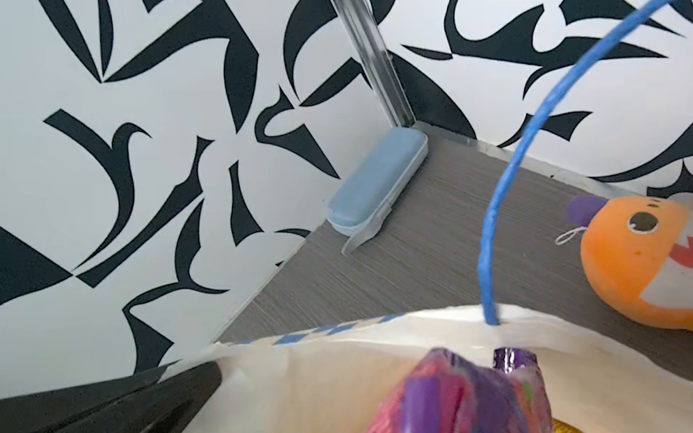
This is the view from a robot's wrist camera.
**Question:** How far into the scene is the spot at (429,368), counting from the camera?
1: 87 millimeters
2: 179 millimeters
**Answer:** 1

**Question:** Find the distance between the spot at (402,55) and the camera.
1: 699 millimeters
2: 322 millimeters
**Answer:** 1

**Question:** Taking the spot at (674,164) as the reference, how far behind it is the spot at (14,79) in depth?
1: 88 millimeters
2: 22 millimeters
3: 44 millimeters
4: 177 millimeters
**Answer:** 1

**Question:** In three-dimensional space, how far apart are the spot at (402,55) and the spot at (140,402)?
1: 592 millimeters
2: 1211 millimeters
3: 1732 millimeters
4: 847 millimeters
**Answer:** 1

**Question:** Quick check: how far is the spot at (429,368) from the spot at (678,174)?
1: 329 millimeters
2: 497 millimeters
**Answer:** 2

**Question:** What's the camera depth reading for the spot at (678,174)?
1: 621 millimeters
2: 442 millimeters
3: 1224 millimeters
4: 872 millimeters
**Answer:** 2

